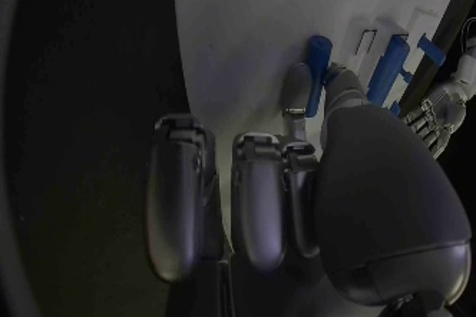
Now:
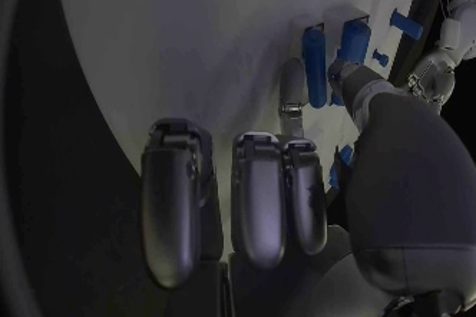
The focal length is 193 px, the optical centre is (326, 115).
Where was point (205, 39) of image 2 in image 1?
[282, 10]
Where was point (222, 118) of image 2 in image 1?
[273, 89]
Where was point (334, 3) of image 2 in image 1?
[381, 15]
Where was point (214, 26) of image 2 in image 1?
[292, 1]
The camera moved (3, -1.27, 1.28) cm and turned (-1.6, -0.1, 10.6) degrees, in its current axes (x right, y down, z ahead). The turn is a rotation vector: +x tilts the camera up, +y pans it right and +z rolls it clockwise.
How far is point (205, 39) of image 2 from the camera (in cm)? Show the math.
Same point in image 1: (282, 10)
Lens distortion: too large to triangulate
Estimated depth ~ 8.5 cm
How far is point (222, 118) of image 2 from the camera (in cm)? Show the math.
Same point in image 1: (273, 89)
Lens distortion: too large to triangulate
Estimated depth ~ 11.7 cm
